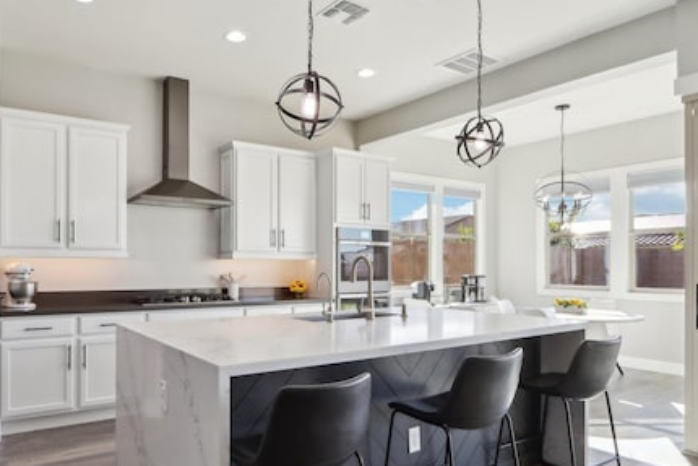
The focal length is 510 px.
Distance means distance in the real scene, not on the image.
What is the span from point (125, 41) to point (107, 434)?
3.03m

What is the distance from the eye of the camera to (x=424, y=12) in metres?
3.74

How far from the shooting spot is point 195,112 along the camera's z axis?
5.15 metres

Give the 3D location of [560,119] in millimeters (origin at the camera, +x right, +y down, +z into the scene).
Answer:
(2528, -1362, 6643)

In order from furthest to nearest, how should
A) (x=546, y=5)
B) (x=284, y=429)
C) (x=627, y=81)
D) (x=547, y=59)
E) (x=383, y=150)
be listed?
1. (x=383, y=150)
2. (x=627, y=81)
3. (x=547, y=59)
4. (x=546, y=5)
5. (x=284, y=429)

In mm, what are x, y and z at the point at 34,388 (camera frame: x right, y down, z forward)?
(-2336, 1158, 3546)

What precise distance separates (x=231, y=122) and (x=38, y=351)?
2934mm

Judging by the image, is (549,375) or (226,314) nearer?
(549,375)

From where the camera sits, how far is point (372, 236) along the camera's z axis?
5.76 m

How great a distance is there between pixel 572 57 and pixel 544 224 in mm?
3689

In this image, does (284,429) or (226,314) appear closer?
(284,429)

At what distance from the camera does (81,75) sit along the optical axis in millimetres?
4453

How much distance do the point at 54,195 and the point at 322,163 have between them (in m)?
2.67

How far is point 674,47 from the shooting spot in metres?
3.80

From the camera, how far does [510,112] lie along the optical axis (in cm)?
630

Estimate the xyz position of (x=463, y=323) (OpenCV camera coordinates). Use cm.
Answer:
(60, 49, 282)

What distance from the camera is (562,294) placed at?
735 cm

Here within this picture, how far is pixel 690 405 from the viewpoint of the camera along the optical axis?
3.63 metres

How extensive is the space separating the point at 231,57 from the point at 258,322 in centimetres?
263

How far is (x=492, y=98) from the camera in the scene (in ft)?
16.1

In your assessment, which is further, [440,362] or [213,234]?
[213,234]

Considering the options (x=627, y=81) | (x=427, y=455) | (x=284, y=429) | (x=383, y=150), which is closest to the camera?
(x=284, y=429)

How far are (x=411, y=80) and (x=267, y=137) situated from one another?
1638 mm
